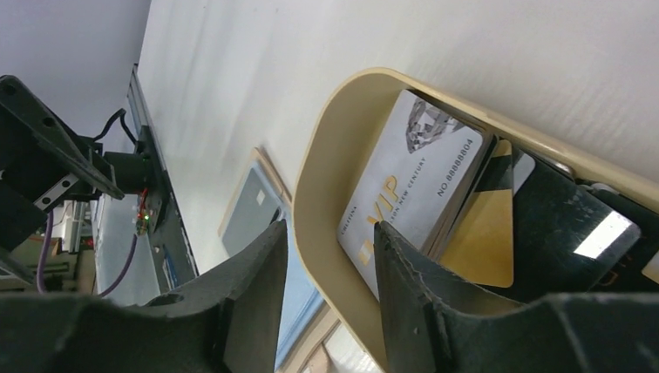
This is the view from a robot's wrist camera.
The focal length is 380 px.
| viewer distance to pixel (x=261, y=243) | 116 mm |
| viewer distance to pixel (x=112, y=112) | 814 mm |
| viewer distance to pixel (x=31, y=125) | 288 mm |
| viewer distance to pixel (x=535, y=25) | 146 mm |
